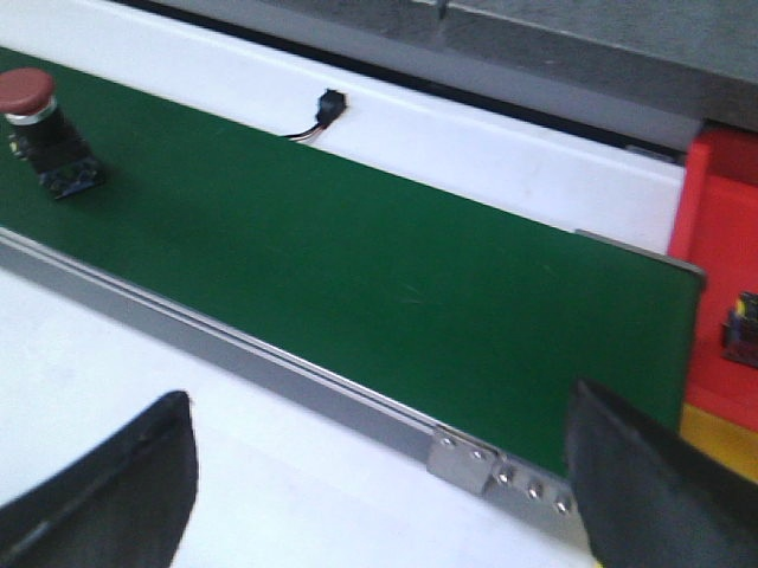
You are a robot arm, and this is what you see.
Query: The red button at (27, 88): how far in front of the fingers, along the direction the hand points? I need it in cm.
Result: 24.2 centimetres.
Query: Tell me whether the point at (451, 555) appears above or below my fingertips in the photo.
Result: The point at (451, 555) appears below the fingertips in the photo.
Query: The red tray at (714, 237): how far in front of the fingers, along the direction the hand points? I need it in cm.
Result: 33.4 centimetres.
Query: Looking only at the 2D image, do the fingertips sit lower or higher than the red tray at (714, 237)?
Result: In the 2D image, the fingertips appear lower than the red tray at (714, 237).
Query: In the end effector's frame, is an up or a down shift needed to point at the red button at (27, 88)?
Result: The gripper should go up.
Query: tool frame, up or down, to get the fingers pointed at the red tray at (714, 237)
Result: Go down.
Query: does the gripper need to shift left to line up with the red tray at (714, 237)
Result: no
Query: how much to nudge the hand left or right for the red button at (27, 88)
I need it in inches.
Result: Maybe 7.8 inches to the left.
